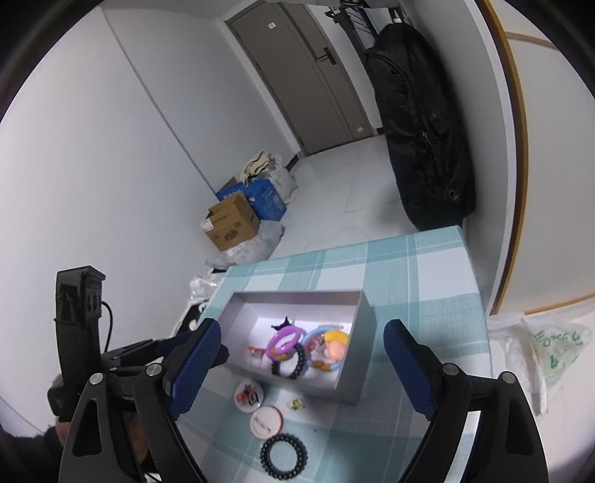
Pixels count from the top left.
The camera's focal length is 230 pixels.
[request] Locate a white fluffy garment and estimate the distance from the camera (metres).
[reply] Not found
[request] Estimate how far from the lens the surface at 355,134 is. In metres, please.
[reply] 2.168
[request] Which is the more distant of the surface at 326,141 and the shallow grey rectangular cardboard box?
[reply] surface at 326,141
